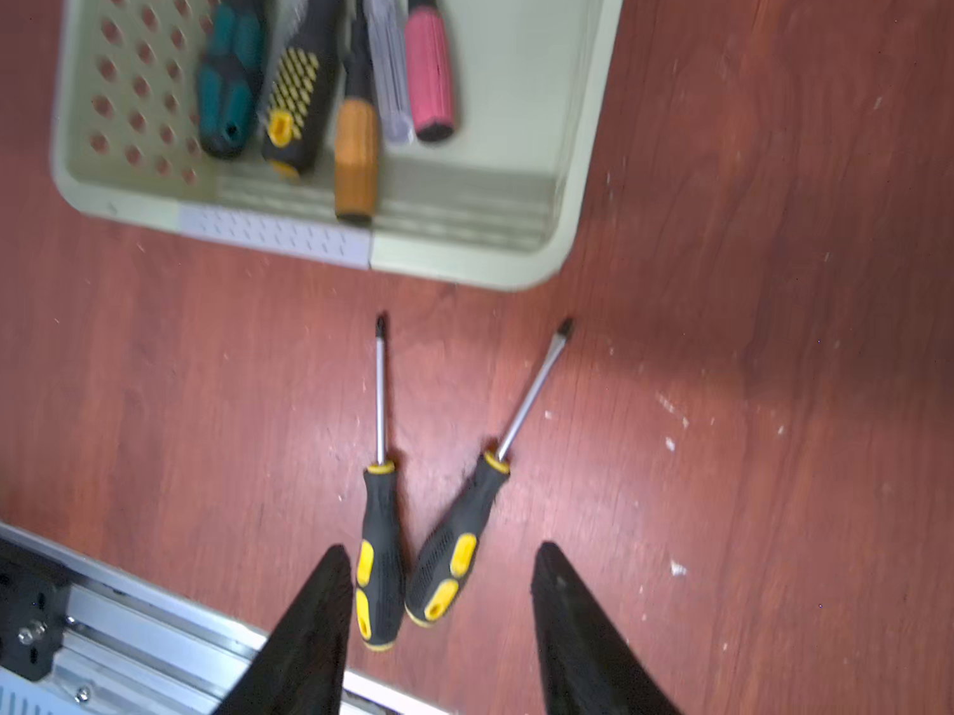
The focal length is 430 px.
If the teal-handled screwdriver at (231, 65) were nudged slightly rightward in the image, would it get farther sideways from the pink-handled screwdriver at (430, 81)?
Answer: No
If this photo were flipped top-to-bottom, would the teal-handled screwdriver at (231, 65) be to the right or left of the pink-handled screwdriver at (430, 81)?
Answer: Left
